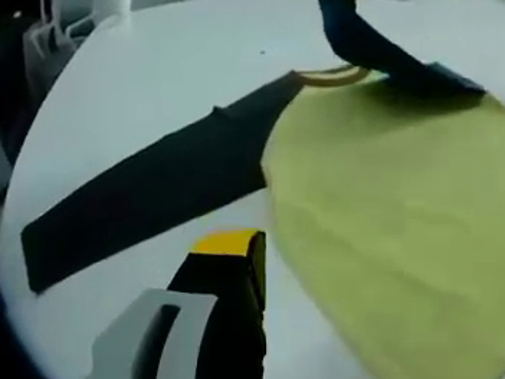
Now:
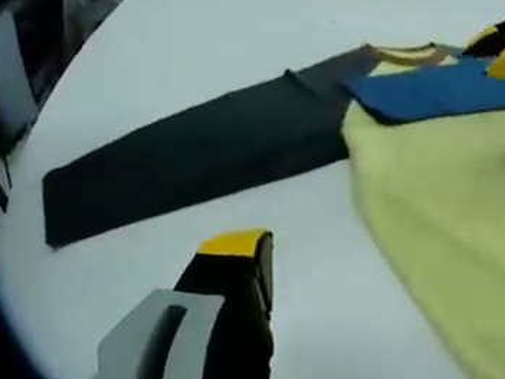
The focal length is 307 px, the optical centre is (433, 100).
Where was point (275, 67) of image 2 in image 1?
[207, 104]
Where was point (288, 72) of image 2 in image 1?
[216, 109]
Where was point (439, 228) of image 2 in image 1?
[356, 246]
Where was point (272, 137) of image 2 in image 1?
[202, 174]
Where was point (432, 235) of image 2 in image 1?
[349, 254]
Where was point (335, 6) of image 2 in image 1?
[267, 35]
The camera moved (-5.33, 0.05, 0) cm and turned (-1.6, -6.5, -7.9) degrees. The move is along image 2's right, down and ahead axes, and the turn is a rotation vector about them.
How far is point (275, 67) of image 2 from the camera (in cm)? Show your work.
Match in image 1: (207, 104)
Lens distortion: too large to triangulate
Estimated depth: about 33.8 cm
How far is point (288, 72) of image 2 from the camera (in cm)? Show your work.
Match in image 1: (216, 109)
Lens distortion: too large to triangulate
Estimated depth: about 32.6 cm
